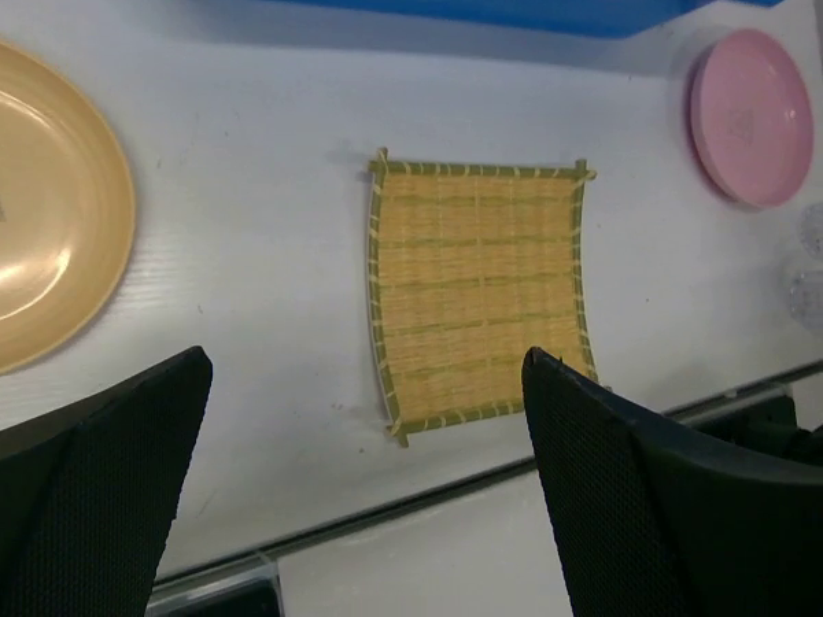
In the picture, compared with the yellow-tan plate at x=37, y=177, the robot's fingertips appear lower.
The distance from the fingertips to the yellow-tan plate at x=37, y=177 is 282 millimeters.
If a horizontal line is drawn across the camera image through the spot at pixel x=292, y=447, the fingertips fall above it.
